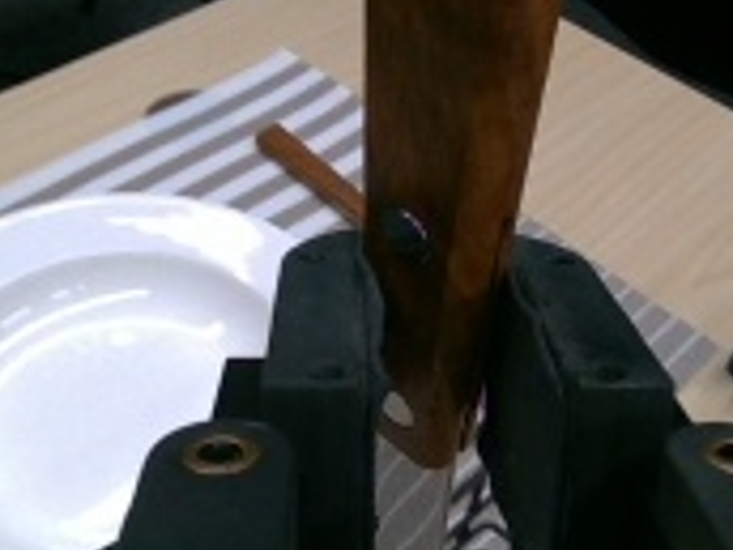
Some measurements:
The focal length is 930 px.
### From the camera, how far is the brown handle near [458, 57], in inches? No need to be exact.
It's about 3 in away.

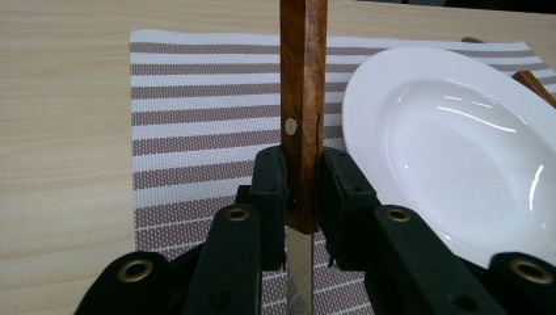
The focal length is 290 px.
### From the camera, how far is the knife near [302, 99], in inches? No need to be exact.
It's about 4 in away.

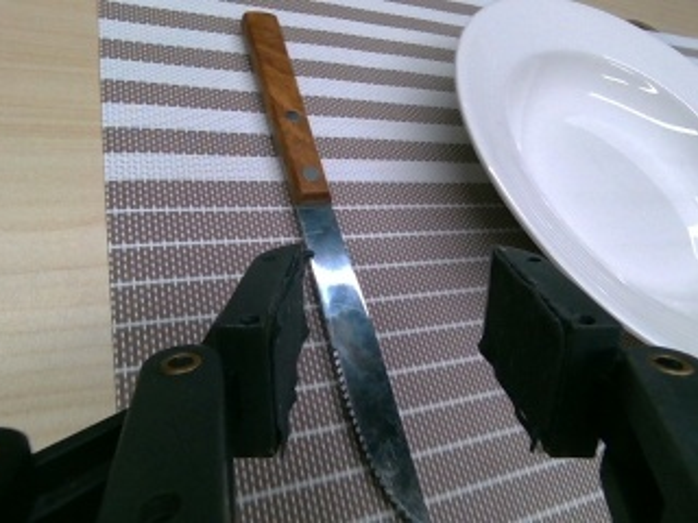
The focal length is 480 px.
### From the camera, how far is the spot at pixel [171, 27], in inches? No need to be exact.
It's about 8 in away.

